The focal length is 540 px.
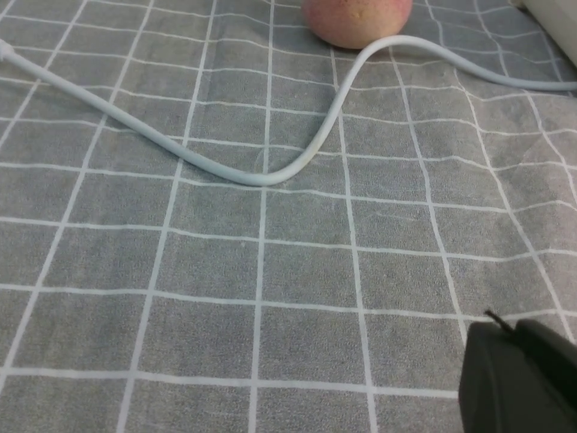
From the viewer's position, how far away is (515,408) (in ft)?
0.259

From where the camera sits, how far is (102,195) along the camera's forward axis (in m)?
0.259

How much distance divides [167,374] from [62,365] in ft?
0.122

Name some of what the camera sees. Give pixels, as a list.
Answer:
- white cord (268, 178)

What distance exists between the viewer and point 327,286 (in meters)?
0.246

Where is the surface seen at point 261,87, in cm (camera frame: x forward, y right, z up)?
(35.3, -1.7, 8.4)

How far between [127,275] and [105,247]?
0.019 m

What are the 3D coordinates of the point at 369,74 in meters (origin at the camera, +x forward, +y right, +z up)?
(0.387, 0.058, 0.101)

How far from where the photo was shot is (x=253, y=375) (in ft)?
0.682

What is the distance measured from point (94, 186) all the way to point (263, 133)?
0.103m

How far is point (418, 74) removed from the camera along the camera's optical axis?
397 millimetres

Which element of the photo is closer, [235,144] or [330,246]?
[330,246]

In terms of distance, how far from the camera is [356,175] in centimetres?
30.7

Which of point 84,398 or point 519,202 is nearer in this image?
point 84,398

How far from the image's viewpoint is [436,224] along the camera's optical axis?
29.0cm

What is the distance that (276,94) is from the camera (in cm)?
35.1

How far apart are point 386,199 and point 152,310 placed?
0.463 feet

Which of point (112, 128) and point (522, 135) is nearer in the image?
point (112, 128)
